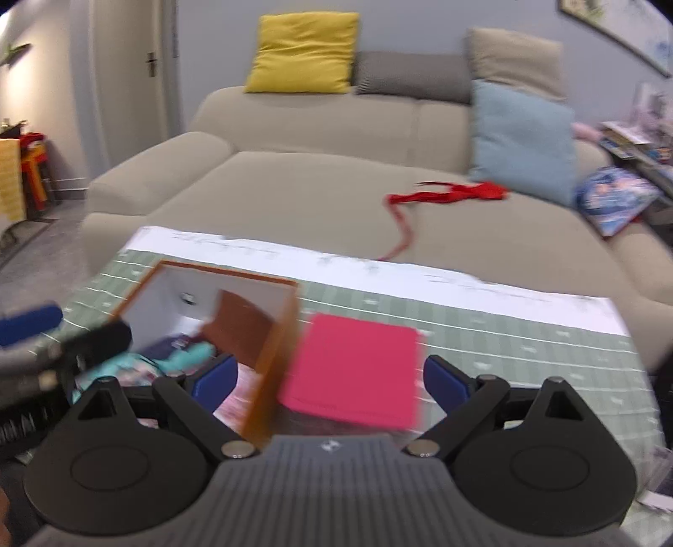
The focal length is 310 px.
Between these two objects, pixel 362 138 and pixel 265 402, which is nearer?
pixel 265 402

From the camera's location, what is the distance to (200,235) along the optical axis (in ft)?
2.22

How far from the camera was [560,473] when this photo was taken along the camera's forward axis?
0.135 ft

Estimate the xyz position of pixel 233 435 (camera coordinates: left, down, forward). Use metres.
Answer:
(0.022, 0.034, 0.062)

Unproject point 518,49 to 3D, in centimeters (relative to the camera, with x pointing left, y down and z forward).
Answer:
(-75.9, -94.9, 83.7)

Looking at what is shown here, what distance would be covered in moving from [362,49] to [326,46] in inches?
6.69

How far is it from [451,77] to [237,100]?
0.90 meters

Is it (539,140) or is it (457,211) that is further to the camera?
(539,140)

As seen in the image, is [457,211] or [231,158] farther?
[231,158]

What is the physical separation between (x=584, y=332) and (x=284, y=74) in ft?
4.29

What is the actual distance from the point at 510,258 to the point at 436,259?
19.6cm

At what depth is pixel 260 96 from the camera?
44.89 inches

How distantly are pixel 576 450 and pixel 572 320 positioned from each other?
24.74 inches

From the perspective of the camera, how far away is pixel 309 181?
35.94 inches

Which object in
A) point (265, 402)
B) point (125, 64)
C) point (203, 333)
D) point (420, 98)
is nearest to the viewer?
point (265, 402)

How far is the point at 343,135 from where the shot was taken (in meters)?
1.13

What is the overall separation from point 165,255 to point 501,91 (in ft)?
3.99

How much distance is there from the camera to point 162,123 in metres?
2.39

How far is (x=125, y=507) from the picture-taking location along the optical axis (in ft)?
0.11

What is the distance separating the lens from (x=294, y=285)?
38.5 centimetres

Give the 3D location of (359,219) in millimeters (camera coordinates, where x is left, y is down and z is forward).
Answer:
(-69, -156, 756)

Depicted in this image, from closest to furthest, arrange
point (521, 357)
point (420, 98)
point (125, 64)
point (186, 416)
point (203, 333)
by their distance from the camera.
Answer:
1. point (186, 416)
2. point (203, 333)
3. point (521, 357)
4. point (420, 98)
5. point (125, 64)

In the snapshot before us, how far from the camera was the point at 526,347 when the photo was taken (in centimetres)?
45.1
